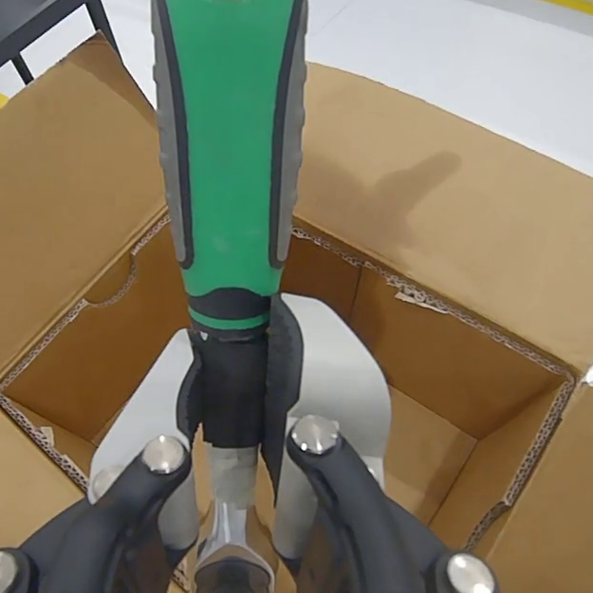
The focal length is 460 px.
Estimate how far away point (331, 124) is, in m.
0.35
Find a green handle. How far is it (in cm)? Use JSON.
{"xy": [226, 28], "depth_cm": 7.7}
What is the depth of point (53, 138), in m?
0.31
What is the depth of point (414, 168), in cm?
32.6
